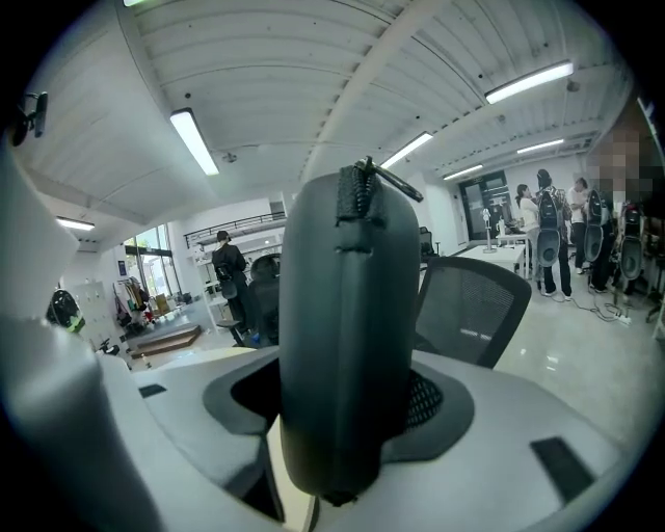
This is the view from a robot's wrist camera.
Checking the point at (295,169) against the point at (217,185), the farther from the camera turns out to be the point at (295,169).
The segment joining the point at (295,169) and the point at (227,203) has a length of 172 cm.
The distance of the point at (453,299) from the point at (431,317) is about 11 cm.
